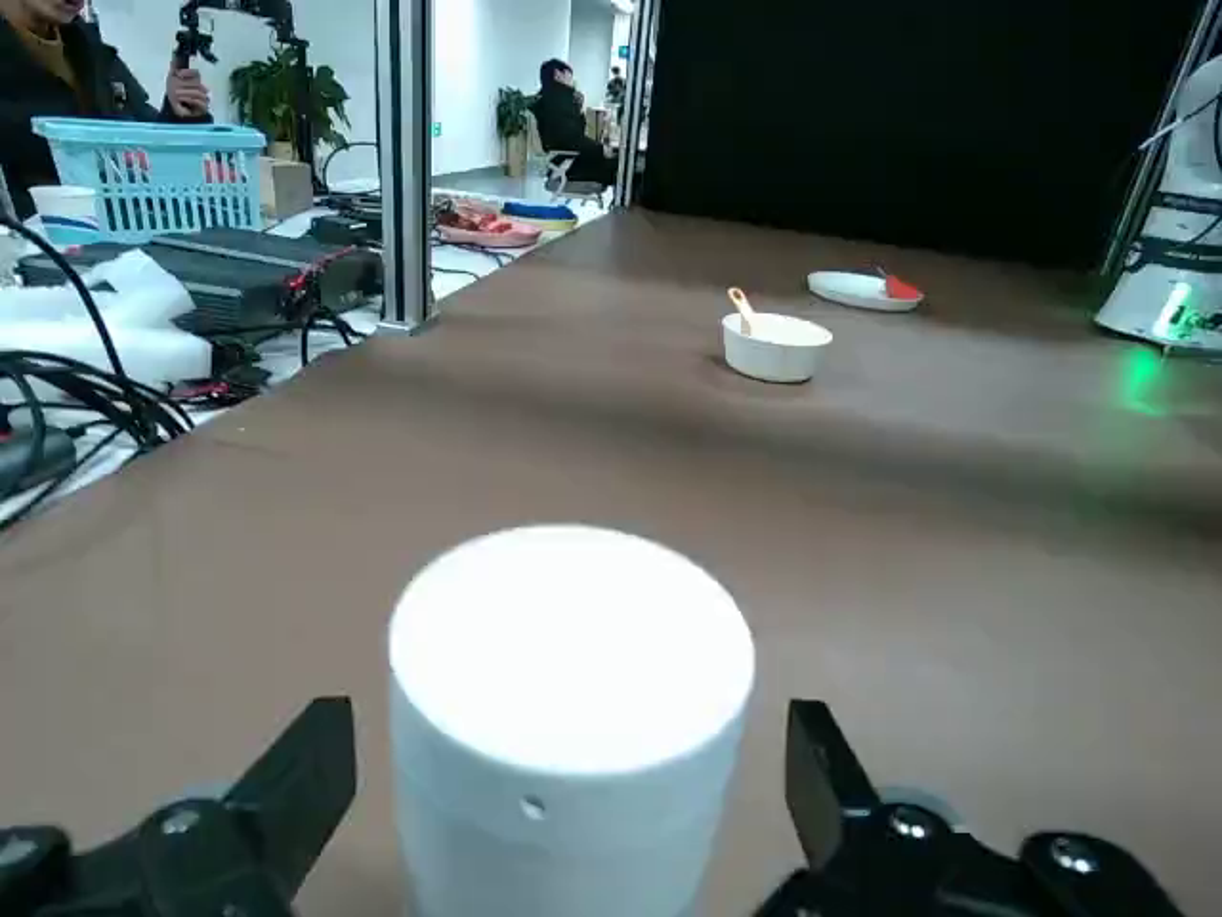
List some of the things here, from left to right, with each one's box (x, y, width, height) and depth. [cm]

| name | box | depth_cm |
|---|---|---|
| white paper cup | [31, 185, 68, 60] | 94.7 |
| light blue plastic basket | [32, 118, 233, 125] | 103.5 |
| white cylinder | [390, 527, 364, 390] | 10.4 |
| white bowl | [722, 313, 110, 71] | 75.9 |
| white plate | [808, 271, 116, 40] | 118.8 |
| red strawberry | [886, 273, 38, 27] | 120.7 |

